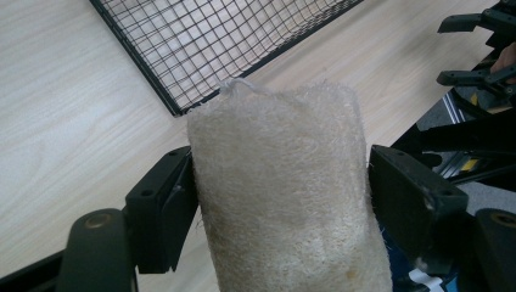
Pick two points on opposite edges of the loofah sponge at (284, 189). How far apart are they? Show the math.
Real span ~ 5.4 cm
Endpoints: (201, 205), (366, 175)
Span in pixels = sqrt((366 - 201)**2 + (205 - 175)**2) = 168 px
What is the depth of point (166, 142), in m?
0.273
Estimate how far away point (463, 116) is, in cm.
143.8
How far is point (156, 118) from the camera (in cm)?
26.8
